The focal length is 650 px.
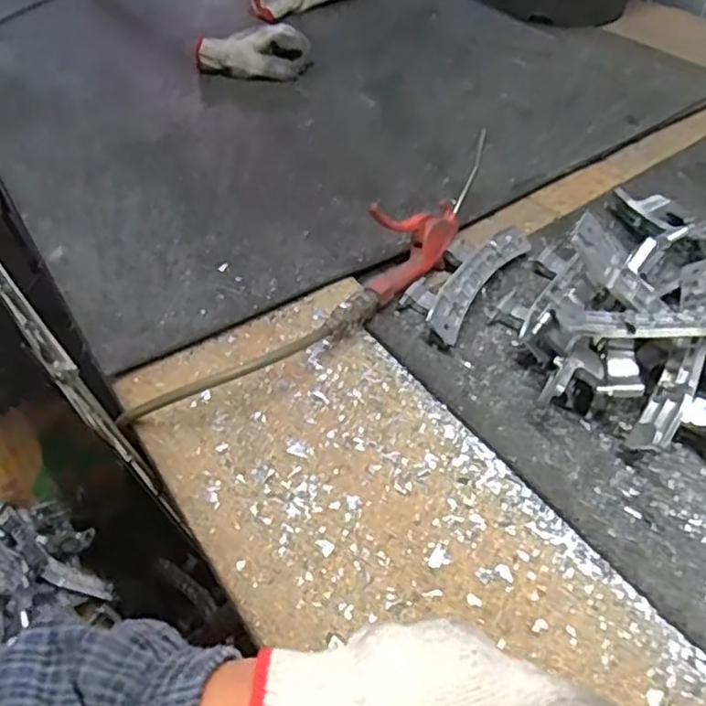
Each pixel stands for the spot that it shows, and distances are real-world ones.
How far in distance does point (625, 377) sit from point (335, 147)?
455 mm

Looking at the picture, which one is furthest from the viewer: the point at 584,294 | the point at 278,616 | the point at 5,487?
the point at 5,487

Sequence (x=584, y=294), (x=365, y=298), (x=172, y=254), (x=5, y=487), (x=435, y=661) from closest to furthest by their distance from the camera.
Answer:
(x=435, y=661) < (x=584, y=294) < (x=365, y=298) < (x=172, y=254) < (x=5, y=487)

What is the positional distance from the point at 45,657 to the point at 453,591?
22.6cm

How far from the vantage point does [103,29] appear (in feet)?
3.369

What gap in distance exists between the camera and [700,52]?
87.8cm

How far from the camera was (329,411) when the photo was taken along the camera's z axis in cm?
49.9

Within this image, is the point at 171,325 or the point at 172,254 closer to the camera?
the point at 171,325

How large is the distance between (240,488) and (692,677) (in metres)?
0.292

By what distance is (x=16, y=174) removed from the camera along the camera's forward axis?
74.9 centimetres

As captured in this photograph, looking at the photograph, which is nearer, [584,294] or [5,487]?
[584,294]

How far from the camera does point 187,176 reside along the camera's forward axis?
715 mm

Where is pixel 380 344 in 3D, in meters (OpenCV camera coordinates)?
(0.023, -0.007, 0.541)

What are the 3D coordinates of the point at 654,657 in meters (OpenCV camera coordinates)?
(0.168, 0.170, 0.365)

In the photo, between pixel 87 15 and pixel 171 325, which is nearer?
pixel 171 325

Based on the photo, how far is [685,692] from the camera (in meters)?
0.352

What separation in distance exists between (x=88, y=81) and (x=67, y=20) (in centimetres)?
23.3

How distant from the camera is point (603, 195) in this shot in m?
0.669

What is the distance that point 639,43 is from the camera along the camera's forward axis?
2.954 ft

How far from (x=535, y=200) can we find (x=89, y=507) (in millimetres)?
876

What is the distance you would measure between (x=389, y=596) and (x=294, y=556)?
65 millimetres

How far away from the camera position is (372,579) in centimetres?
40.6

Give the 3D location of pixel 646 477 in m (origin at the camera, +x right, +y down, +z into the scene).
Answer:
(0.201, 0.086, 0.448)
